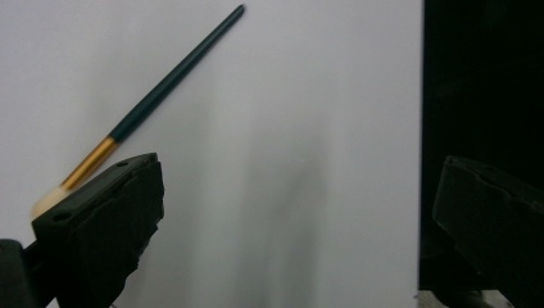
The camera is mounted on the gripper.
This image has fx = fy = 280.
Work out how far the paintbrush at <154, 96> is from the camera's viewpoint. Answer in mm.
162 millimetres
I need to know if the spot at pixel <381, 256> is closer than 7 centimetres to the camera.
no
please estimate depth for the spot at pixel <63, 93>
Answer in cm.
16.1 centimetres
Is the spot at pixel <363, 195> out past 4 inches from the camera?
yes
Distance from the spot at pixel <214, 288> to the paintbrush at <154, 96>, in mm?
116 millimetres
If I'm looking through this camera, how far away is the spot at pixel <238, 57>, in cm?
17.1 centimetres
